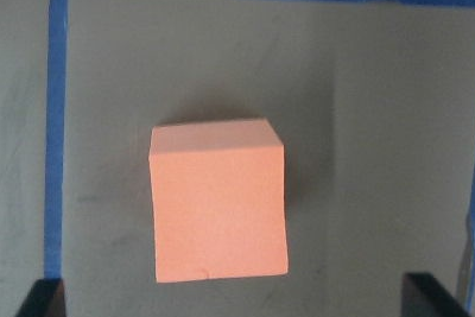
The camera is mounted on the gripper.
How far off are the gripper fingertips from the orange block (cm)? -> approx. 8.2 centimetres
